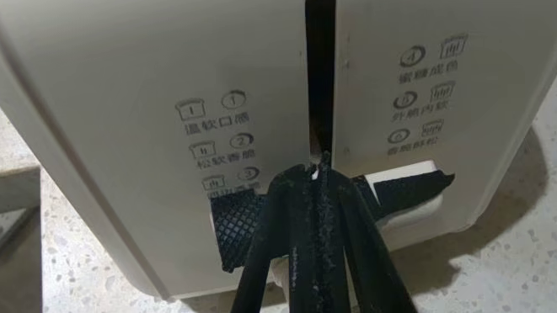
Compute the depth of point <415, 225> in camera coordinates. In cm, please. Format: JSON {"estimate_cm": 16.7}
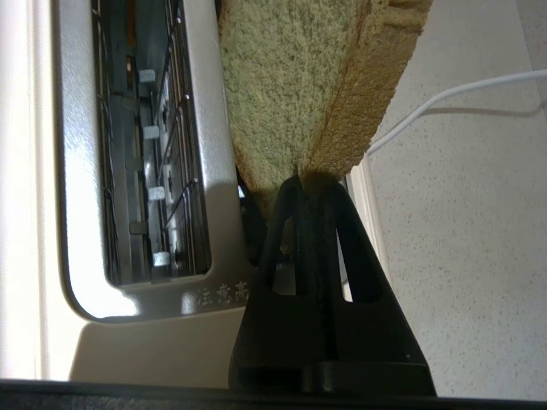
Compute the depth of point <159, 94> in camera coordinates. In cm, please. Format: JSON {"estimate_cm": 19.2}
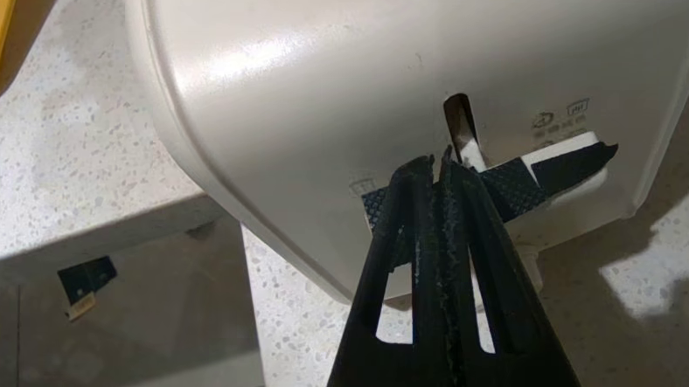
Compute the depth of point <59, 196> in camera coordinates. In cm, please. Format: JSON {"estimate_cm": 33.2}
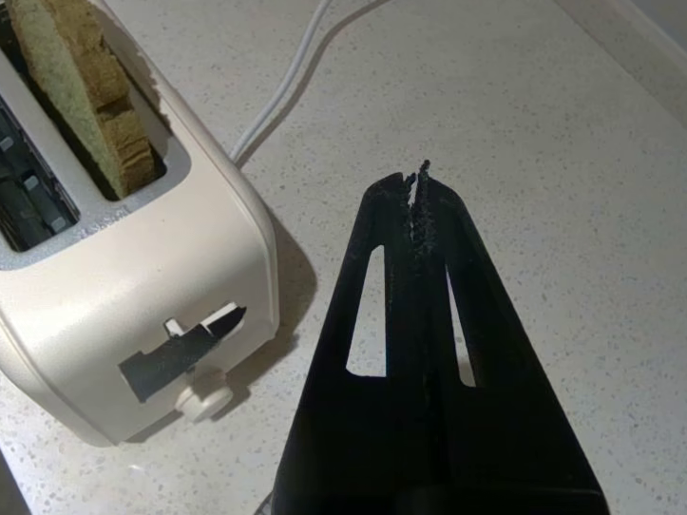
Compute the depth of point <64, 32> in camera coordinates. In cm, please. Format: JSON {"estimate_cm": 22.4}
